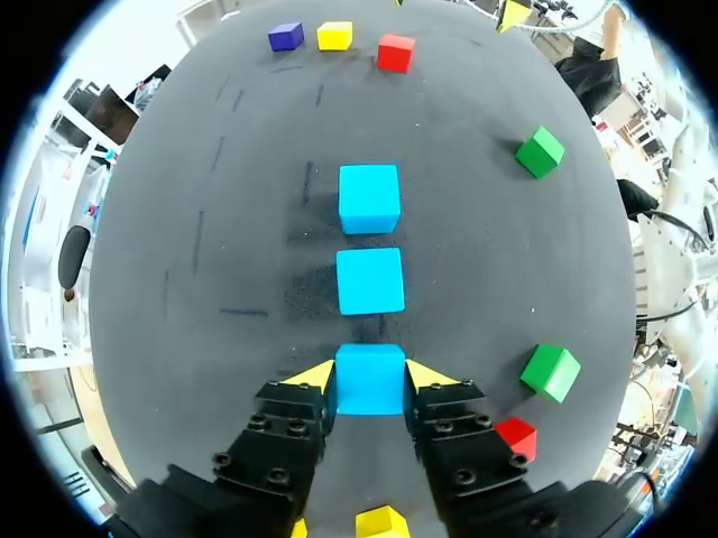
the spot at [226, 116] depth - 152 mm.
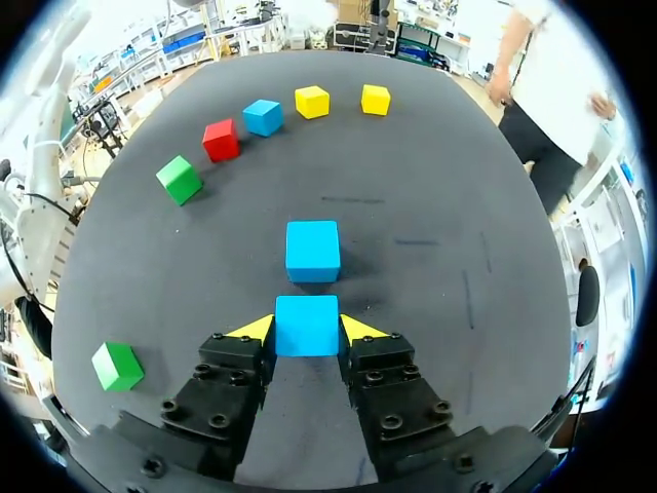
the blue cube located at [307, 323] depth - 97 mm.
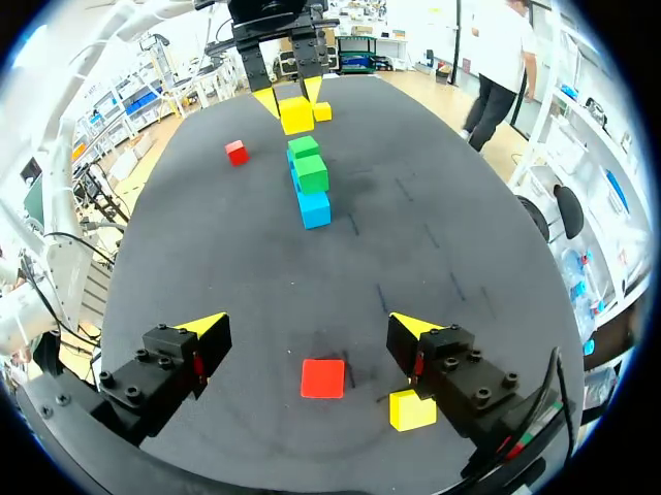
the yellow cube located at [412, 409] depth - 128 mm.
